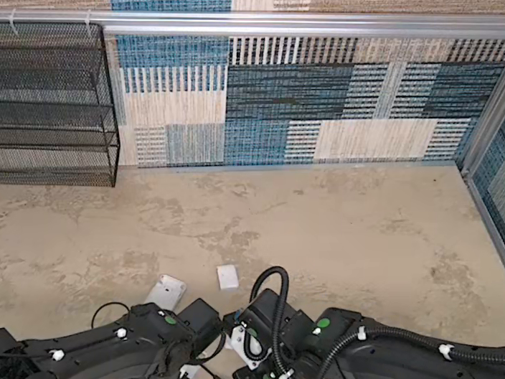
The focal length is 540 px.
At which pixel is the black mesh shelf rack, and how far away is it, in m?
(7, 105), 1.125 m
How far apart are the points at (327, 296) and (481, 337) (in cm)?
27.6
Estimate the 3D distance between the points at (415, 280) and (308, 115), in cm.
40.9
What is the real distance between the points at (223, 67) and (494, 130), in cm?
60.7
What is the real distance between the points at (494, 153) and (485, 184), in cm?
8.1
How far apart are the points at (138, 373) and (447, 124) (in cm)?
93.7
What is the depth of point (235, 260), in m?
1.081
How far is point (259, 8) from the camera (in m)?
0.983
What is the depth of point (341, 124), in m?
1.205
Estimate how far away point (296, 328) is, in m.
0.691
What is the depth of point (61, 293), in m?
1.038
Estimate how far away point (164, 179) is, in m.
1.233
